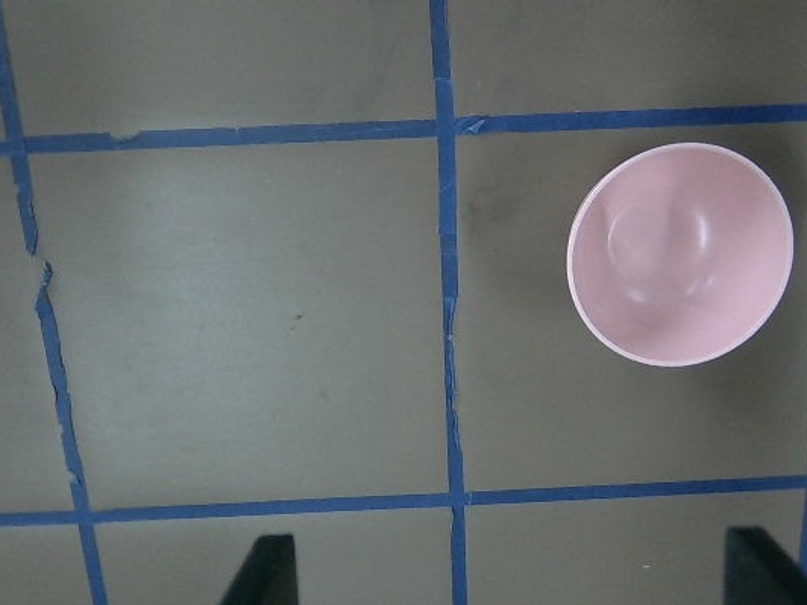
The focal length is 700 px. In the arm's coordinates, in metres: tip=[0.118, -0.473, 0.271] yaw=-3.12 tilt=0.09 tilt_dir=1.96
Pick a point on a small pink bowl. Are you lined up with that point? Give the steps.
Small pink bowl: at (681, 241)
Going straight down, the gripper lands at: (462, 306)
Offset right in the picture ≈ 0.132 m
Offset up in the picture ≈ 0.036 m
Picture right, in the arm's axes = (cos(yaw), sin(yaw)) = (cos(-3.12), sin(-3.12)) = (-1.000, -0.022)
Picture up, in the arm's axes = (-sin(yaw), cos(yaw)) = (0.022, -1.000)
Move = offset right × picture right + offset up × picture up = 0.132 × (-1.000, -0.022) + 0.036 × (0.022, -1.000) = (-0.131, -0.039) m
New position = tip + move = (0.118, -0.473) + (-0.131, -0.039) = (-0.013, -0.512) m
Distance to move = √((-0.131)² + (-0.039)²) = 0.137 m
Lined up (within 0.02 m)? 0.137 ≥ 0.02, so no
